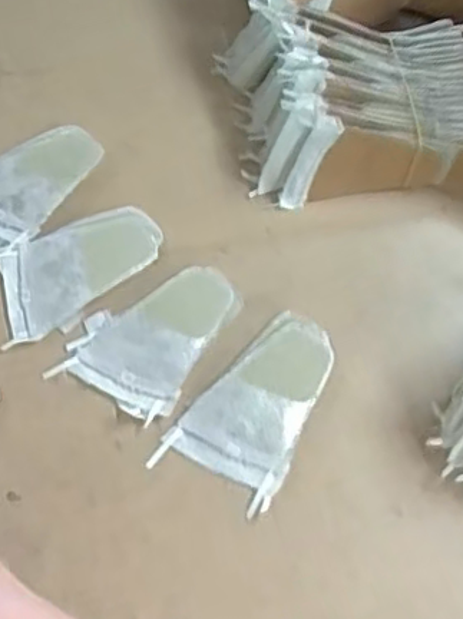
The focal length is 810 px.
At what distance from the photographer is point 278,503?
1.439 feet

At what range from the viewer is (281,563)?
0.427 metres

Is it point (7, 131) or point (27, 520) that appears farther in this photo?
point (7, 131)

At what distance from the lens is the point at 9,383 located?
0.440 meters

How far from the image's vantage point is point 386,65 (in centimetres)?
52.5

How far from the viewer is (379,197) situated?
1.747 feet

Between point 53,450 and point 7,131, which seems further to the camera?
point 7,131

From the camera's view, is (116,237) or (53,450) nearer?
(53,450)

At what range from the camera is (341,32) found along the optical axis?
1.720 feet

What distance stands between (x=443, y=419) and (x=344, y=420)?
5.1 cm

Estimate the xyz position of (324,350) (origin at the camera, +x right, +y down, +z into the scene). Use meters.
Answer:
(0.051, 0.021, 0.470)

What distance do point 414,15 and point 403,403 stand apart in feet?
0.969

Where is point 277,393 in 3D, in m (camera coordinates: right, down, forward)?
(0.024, 0.043, 0.455)

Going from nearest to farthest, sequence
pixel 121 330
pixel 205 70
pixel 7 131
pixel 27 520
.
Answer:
pixel 27 520 < pixel 121 330 < pixel 7 131 < pixel 205 70

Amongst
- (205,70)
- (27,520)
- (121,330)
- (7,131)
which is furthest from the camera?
(205,70)

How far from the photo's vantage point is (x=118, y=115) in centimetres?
52.6

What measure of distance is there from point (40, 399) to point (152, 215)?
12.9 cm

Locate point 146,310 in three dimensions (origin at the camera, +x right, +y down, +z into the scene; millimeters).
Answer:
(-48, 0, 463)

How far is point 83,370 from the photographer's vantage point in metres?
0.449

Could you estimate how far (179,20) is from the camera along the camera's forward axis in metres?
0.577

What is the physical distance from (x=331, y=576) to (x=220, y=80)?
12.58 inches

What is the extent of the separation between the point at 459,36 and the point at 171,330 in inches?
11.11

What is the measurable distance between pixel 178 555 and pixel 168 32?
0.352 m
